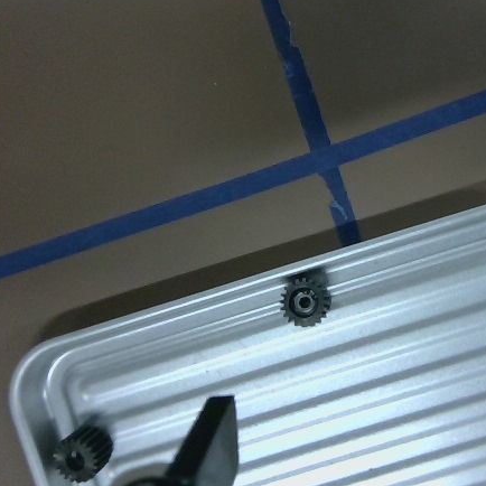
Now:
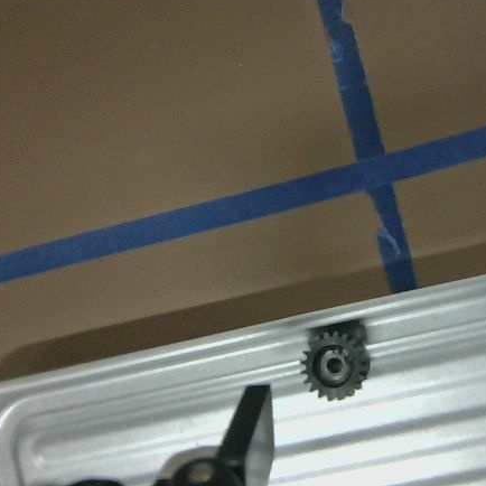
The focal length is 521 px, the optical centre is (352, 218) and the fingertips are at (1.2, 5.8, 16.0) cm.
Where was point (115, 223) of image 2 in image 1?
[128, 212]
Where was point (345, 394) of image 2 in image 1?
[314, 322]
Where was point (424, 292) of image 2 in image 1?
[365, 244]
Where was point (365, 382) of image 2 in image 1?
[328, 312]
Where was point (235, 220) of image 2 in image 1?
[222, 202]
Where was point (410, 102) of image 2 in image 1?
[347, 104]
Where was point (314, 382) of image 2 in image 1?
[290, 315]
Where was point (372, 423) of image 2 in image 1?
[335, 342]
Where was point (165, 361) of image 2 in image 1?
[176, 312]
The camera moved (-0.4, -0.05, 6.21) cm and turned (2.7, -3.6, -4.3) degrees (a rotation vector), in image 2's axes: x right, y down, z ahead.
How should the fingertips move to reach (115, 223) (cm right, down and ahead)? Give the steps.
Same point in image 1: (128, 212)
Lens distortion: small
With the camera's turn undone = (128, 212) rotated by (-2.7, 3.6, 4.3) degrees = (166, 221)
Shift in x = 166 - 115 = 51 px
Pixels from centre = 166 - 352 = -186 px
Depth = (focal length * move right - pixels from centre * move ahead) / shift = (521 * (-0.4) - (-186) * 6.21) / 51 = (-208.4 - (-1155.06)) / 51 = 946.66 / 51 = 18.6 cm
Right of the camera = (x - centre x) * depth / focal length = (115 - 352) * 18.6 / 521 = -8.5 cm
Down from the camera = (y - centre y) * depth / focal length = (223 - 218) * 18.6 / 521 = 0.2 cm
Offset = (right, down, depth) - fingertips = (-8.5, 0.2, 18.6) - (1.2, 5.8, 16.0) = (-9.7, -5.6, 2.6) cm
Would closing now pinch that exact spot? no
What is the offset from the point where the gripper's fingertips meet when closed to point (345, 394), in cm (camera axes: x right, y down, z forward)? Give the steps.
Same point in image 1: (314, 322)
Lens distortion: small
With the camera's turn undone = (314, 322) rotated by (-2.7, 3.6, 4.3) degrees = (338, 345)
Shift in y = 345 - 394 = -49 px
Pixels from centre = 345 - 218 = 127 px
Depth = (focal length * move down - pixels from centre * move ahead) / shift = (521 * (-0.05) - 127 * 6.21) / (-49) = (-26.05 - 788.67) / (-49) = -814.72 / (-49) = 16.6 cm
Right of the camera = (x - centre x) * depth / focal length = (345 - 352) * 16.6 / 521 = -0.2 cm
Down from the camera = (y - centre y) * depth / focal length = (394 - 218) * 16.6 / 521 = 5.6 cm
Offset = (right, down, depth) - fingertips = (-0.2, 5.6, 16.6) - (1.2, 5.8, 16.0) = (-1.4, -0.2, 0.6) cm
Would closing now pinch that exact spot? maybe
